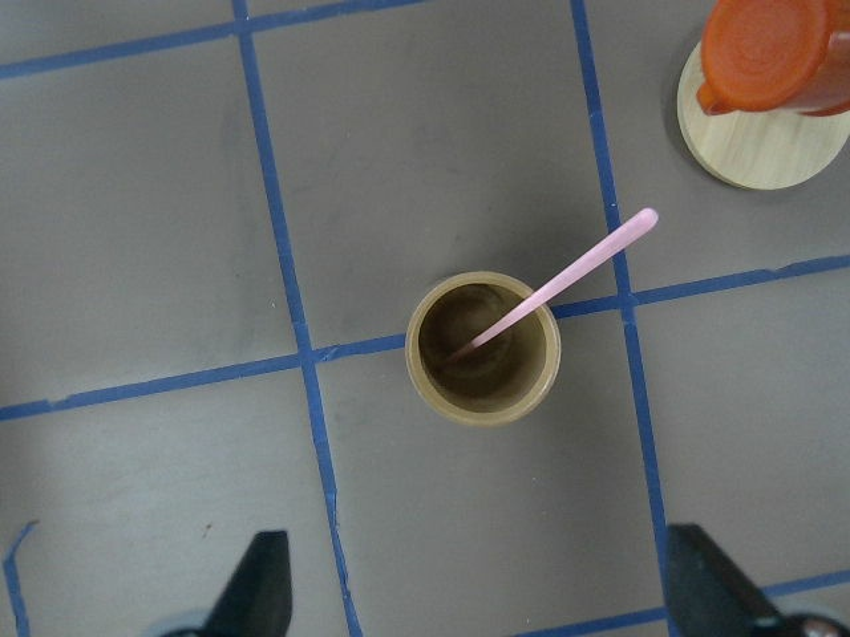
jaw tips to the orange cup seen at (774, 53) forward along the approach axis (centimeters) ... 14.9
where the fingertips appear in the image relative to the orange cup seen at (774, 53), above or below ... below
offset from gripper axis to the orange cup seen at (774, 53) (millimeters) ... right 151, up 167
